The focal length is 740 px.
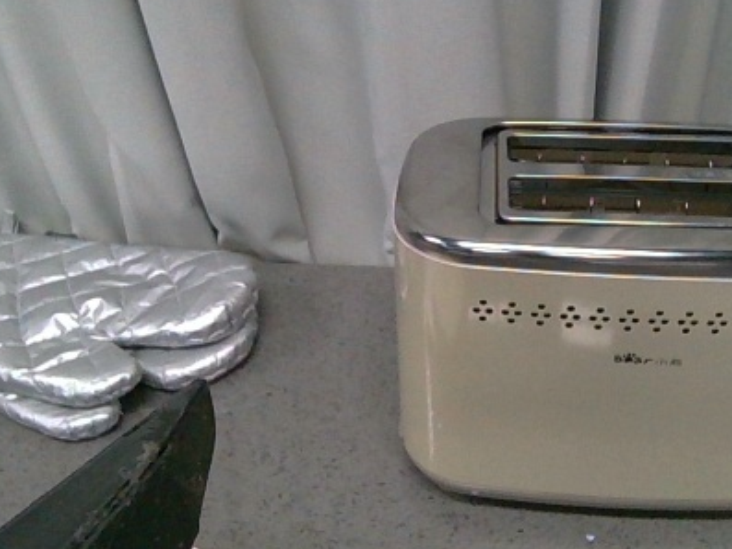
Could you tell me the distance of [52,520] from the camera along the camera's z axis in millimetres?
76

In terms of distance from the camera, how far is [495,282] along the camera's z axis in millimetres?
329

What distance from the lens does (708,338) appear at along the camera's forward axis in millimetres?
327

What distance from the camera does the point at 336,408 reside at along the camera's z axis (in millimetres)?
502

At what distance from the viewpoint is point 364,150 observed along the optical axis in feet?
1.976

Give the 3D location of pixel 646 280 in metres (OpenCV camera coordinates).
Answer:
(0.124, 0.003, 0.314)

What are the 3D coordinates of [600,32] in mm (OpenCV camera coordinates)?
(175, -181, 524)

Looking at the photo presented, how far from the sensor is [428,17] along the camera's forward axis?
0.506 metres

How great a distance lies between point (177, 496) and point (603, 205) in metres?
0.320

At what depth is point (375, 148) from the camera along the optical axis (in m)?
0.595

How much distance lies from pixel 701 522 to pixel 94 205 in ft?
1.741

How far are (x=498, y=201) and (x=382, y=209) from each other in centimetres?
27.9

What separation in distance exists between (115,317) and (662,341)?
1.219ft

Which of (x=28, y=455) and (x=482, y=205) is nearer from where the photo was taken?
(x=482, y=205)

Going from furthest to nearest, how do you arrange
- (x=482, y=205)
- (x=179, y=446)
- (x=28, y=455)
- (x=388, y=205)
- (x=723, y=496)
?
1. (x=388, y=205)
2. (x=28, y=455)
3. (x=723, y=496)
4. (x=482, y=205)
5. (x=179, y=446)

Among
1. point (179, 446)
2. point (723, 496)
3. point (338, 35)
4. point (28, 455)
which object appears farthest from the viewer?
point (338, 35)

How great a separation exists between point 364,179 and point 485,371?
11.42 inches

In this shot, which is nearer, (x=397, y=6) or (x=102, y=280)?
(x=397, y=6)

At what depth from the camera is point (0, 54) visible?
0.587 m

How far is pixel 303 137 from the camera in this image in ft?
2.003

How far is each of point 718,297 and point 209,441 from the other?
0.908 feet

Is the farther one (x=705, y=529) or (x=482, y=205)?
(x=705, y=529)

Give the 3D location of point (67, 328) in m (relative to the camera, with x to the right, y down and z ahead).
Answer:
(-0.203, 0.037, 0.529)
